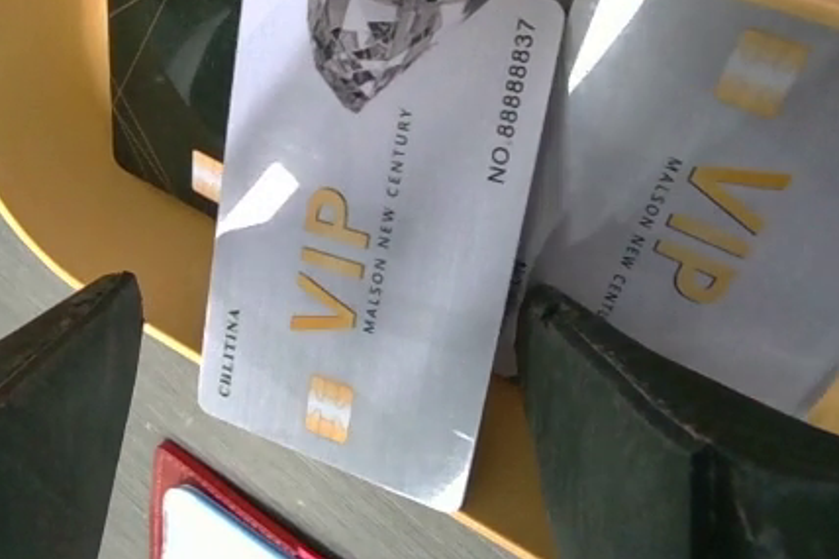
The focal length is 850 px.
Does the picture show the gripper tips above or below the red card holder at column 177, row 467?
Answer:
above
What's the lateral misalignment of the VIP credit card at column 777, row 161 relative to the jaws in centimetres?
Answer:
6.3 cm to the right
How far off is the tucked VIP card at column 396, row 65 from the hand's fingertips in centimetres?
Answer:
4.3 cm
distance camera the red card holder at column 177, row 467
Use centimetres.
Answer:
27.6 cm
